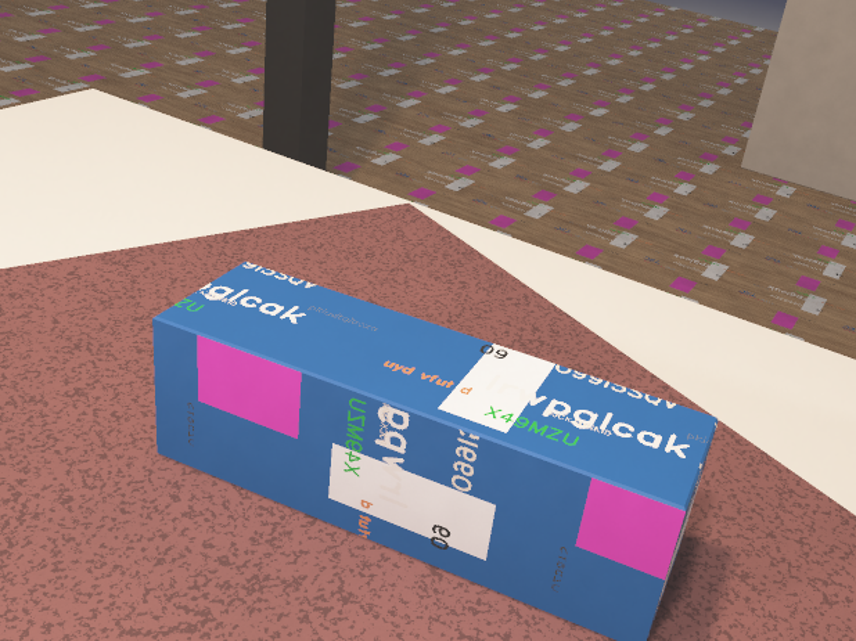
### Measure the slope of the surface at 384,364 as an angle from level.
approx. 0°

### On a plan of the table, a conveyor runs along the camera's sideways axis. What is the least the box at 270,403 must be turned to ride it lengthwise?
approx. 26°

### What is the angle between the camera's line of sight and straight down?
approx. 60°

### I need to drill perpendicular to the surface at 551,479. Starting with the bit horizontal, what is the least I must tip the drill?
approx. 0°

